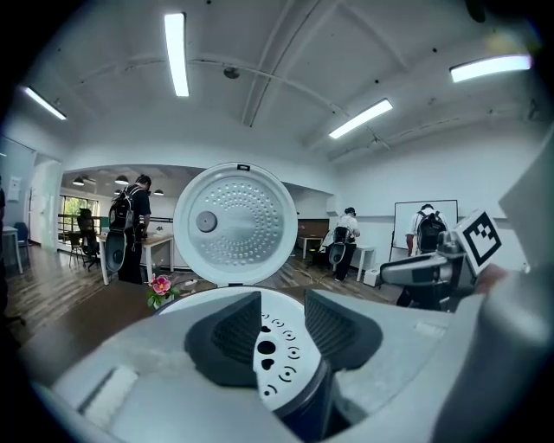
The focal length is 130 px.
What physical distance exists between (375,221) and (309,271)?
1.952 metres

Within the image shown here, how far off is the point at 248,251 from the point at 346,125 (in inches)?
96.93

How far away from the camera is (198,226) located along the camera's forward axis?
24.0cm

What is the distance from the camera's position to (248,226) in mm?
277

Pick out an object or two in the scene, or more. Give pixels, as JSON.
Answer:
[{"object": "tray", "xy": [275, 364]}]

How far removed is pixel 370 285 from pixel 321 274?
1079 mm

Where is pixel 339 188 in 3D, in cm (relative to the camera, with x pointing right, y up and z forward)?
(170.5, 112.5, 358.0)

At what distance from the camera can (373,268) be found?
2488 millimetres

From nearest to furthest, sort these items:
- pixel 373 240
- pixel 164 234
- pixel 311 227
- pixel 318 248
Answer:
1. pixel 164 234
2. pixel 373 240
3. pixel 318 248
4. pixel 311 227

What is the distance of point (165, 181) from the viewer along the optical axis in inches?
165.69

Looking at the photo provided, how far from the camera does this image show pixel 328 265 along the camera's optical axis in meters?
3.309

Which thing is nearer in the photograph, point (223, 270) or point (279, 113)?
point (223, 270)

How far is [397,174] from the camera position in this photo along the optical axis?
2.086m

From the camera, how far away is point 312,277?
2.666 metres

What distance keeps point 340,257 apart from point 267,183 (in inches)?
108.24

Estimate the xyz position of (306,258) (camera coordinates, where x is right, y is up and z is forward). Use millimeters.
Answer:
(820, -1051, 4167)

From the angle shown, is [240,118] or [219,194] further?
[240,118]

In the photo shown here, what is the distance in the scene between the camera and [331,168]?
3535mm
